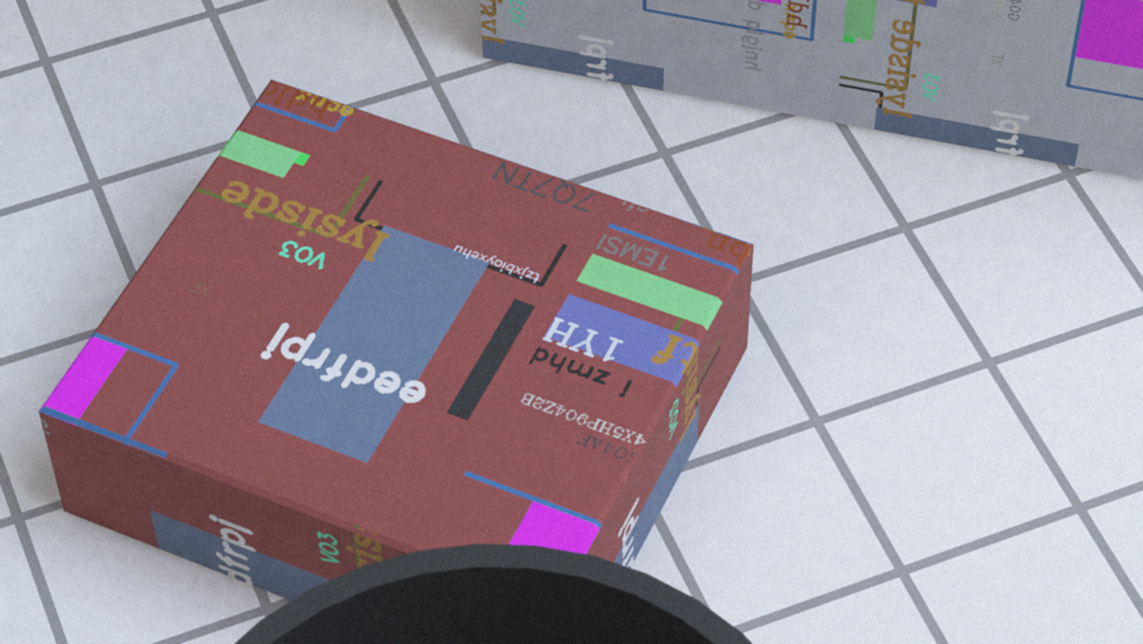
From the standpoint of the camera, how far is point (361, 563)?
1.409ft

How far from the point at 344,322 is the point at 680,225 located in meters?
0.05

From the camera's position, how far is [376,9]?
0.52m

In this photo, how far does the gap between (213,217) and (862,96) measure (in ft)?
0.37

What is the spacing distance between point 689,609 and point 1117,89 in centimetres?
19.4

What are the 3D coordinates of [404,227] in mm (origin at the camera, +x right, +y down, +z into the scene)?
(-26, -15, 457)

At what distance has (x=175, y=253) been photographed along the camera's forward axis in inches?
17.90

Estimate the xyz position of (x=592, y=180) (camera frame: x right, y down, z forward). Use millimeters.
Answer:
(4, -24, 499)

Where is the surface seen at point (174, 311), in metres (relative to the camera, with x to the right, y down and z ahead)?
(-0.060, -0.002, 0.448)

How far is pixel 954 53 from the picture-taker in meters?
0.49

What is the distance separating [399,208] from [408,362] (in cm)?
3.0

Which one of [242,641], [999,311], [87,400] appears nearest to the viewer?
[242,641]

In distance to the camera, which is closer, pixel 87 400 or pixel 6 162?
pixel 87 400

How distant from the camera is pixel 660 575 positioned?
0.45 meters

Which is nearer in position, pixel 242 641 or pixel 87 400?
pixel 242 641

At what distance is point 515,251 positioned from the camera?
1.491ft

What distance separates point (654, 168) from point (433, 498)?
0.317ft

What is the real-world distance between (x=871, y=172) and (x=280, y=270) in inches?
4.23

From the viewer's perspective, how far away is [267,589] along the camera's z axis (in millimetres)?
448

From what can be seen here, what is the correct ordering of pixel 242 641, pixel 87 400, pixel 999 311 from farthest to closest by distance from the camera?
pixel 999 311 > pixel 87 400 > pixel 242 641

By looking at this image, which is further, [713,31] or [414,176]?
[713,31]

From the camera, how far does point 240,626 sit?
44.6 centimetres

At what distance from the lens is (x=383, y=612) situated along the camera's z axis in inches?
12.75
